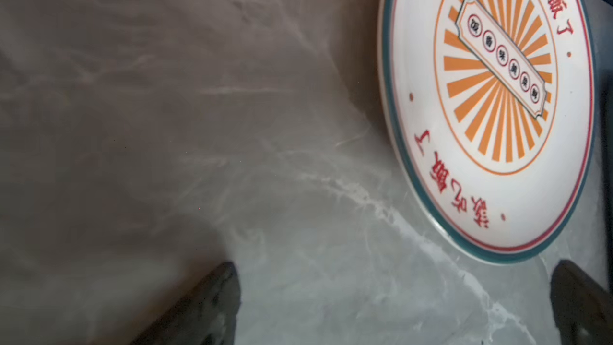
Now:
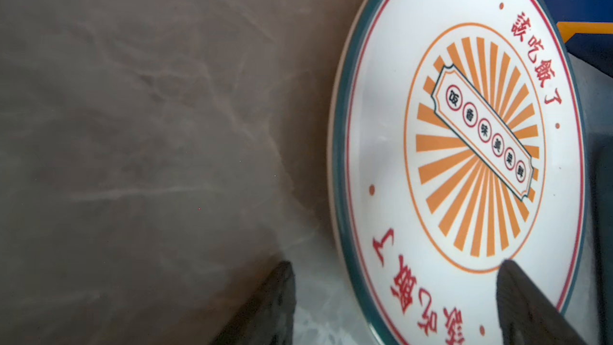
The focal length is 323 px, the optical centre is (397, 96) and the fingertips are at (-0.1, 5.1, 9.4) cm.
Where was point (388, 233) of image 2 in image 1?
[425, 133]
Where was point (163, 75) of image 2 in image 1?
[248, 1]
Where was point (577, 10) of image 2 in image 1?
out of view
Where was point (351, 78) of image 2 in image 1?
[391, 5]
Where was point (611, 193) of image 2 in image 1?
out of view
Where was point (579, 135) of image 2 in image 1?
[589, 63]
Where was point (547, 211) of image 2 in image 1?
[559, 129]
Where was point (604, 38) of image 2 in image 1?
out of view
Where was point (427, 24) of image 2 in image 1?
out of view
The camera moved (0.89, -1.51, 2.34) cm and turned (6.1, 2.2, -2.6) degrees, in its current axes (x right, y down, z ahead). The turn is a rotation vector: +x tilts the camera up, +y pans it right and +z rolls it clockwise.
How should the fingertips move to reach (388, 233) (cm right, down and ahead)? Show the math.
In image 1: (425, 133)
Lens distortion: small, but non-square pixels can throw off triangulation
Depth by eye ≈ 11.3 cm
Right of the camera ≈ -0.3 cm
Down from the camera ≈ 4.5 cm
From the fingertips = (right, down, depth) - fingertips = (-0.3, 4.5, 11.3) - (-0.1, 5.1, 9.4) = (-0.2, -0.6, 1.9) cm
Between the fingers? no
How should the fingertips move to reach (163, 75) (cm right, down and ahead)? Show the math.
In image 1: (248, 1)
Lens distortion: small
Corrected for the turn = (248, 1) rotated by (-6.1, -2.2, 2.6) degrees = (241, 29)
Disparity in x = 241 - 163 = 78 px
Pixels from centre = 241 - 397 = -156 px
Depth = (focal length · move right - pixels from centre · move ahead) / disparity = (323 · 0.89 - (-156) · 2.34) / 78 = (287.47 - (-365.04)) / 78 = 652.51 / 78 = 8.4 cm
Right of the camera = (x - centre x) · depth / focal length = (163 - 397) · 8.4 / 323 = -6.1 cm
Down from the camera = (y - centre y) · depth / focal length = (75 - 96) · 8.4 / 323 = -0.5 cm
From the fingertips = (right, down, depth) - fingertips = (-6.1, -0.5, 8.4) - (-0.1, 5.1, 9.4) = (-6.0, -5.6, -1.0) cm
Between the fingers? no
